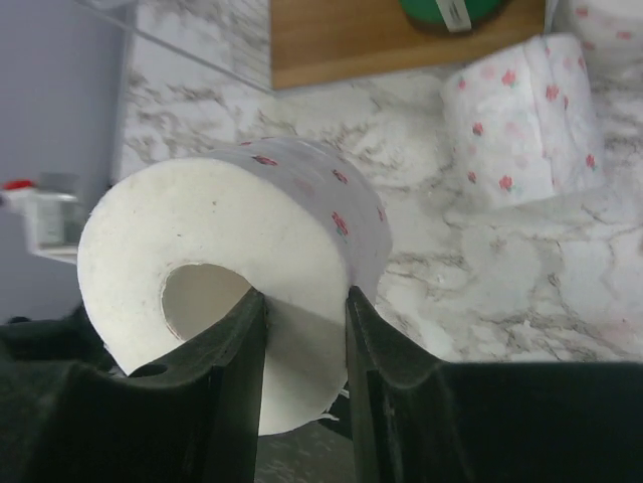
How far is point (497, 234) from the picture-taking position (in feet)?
1.313

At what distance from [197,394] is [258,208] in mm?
70

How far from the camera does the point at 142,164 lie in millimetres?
604

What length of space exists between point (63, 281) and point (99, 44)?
15.25 inches

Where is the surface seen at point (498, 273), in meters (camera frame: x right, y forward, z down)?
(0.180, 0.404, 0.030)

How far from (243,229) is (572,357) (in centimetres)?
38.9

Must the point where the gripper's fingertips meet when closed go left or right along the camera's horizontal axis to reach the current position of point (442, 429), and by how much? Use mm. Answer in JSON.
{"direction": "right", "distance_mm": 19}

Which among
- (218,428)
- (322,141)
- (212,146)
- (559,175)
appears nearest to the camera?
(218,428)

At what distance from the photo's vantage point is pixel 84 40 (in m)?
0.574

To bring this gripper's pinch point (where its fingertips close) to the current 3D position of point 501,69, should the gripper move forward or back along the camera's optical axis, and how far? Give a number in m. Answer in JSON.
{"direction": "forward", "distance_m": 0.139}

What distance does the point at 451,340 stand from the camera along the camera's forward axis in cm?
43.3

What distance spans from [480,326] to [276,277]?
0.347 m

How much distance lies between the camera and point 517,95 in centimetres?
28.5

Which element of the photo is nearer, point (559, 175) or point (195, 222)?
point (195, 222)

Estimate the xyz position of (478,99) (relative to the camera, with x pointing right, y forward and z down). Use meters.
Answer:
(0.119, 0.302, -0.111)

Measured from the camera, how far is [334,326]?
0.134m

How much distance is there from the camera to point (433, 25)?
1.274 feet

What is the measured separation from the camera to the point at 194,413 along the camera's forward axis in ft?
0.216

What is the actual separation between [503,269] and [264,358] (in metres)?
0.333

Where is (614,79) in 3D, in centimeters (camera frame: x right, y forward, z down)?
(25.7, 34.4, -14.4)

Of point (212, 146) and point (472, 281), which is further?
point (212, 146)

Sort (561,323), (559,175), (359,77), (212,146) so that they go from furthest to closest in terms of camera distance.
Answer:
(212,146) → (359,77) → (561,323) → (559,175)

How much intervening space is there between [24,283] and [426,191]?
2.016 ft

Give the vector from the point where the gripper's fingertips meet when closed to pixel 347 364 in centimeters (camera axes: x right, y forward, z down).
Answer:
(1.4, -1.5, 2.1)

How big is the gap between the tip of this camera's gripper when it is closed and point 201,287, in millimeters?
43

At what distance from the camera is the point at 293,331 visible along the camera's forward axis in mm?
137

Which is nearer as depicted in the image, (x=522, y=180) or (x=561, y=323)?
(x=522, y=180)
